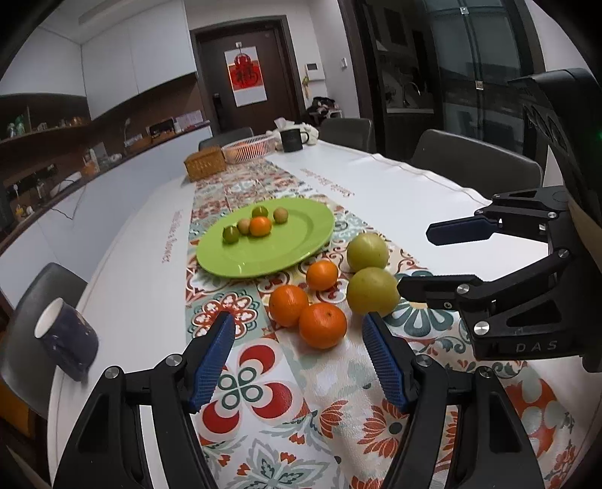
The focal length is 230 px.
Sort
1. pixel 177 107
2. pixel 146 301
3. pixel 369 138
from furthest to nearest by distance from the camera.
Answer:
pixel 177 107, pixel 369 138, pixel 146 301

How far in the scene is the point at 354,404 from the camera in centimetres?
14.9

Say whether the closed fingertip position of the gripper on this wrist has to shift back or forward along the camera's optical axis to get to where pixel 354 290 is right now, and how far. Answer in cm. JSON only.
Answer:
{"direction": "forward", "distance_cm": 6.4}

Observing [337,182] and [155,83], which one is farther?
[155,83]

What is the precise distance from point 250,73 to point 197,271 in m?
2.409

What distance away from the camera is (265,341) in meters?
0.213

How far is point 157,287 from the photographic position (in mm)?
314

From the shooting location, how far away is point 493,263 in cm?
22.7

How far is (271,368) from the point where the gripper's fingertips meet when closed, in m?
0.090

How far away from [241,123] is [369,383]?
97.68 inches

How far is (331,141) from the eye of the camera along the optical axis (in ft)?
3.070

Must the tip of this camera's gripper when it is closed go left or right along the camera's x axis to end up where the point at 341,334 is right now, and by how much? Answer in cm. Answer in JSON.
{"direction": "right", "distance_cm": 3.6}

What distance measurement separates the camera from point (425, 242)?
0.288 m

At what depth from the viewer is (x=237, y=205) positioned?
1.651 ft

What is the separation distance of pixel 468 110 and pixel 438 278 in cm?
284.8

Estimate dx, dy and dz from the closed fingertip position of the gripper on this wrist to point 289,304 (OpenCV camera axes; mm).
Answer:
(-7, 9, 74)

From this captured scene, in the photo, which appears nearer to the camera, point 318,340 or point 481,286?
point 481,286

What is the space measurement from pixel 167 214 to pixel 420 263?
631 mm

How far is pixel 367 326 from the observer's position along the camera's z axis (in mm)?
108

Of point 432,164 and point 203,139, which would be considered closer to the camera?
point 432,164

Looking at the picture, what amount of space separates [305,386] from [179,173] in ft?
6.531

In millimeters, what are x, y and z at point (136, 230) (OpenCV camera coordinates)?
(-470, -73, 550)

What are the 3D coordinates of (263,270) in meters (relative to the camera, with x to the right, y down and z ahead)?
(-0.041, 0.017, 0.272)

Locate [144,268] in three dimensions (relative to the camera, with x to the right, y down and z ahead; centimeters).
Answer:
(-29.0, 2.3, 36.7)

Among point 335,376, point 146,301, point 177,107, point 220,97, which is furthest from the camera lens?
point 220,97

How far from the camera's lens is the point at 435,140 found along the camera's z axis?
0.471m

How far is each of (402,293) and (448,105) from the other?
295.8 centimetres
